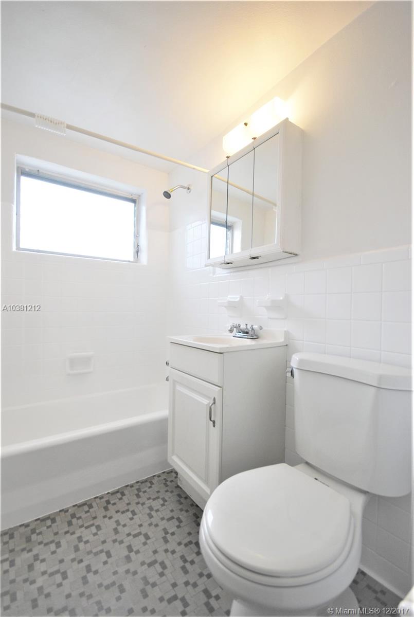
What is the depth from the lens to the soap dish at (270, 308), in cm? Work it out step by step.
Edges: (257, 305), (286, 305)
Real size parallel to the image plane ≈ 15.0 cm
Size in pixels = 286 - 257 = 29 px
Focal length ≈ 260 px
Distance = focal length · real size / size in pixels = 260 · 15.0 / 29 = 134.5 cm
